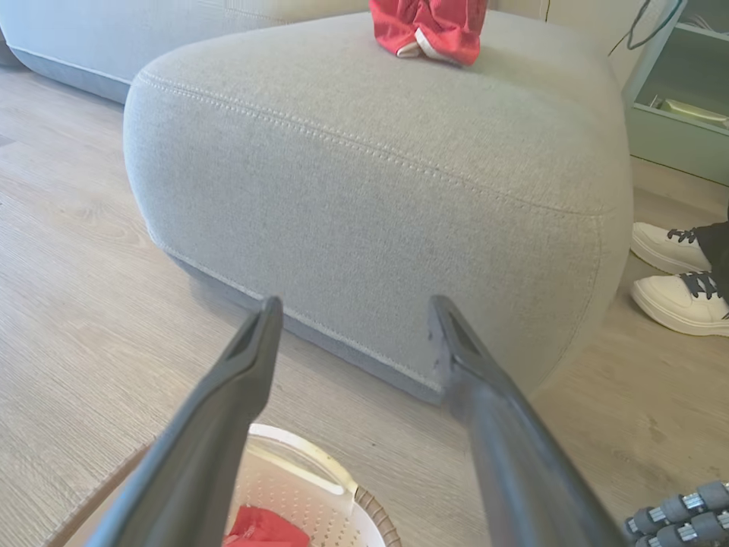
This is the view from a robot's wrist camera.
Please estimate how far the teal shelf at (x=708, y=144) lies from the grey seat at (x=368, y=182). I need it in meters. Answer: 1.491 m
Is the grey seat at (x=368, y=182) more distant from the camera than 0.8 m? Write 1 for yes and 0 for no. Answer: 0
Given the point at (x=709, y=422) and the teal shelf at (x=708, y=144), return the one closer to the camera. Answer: The point at (x=709, y=422)
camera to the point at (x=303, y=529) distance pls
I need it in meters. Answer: 0.362 m
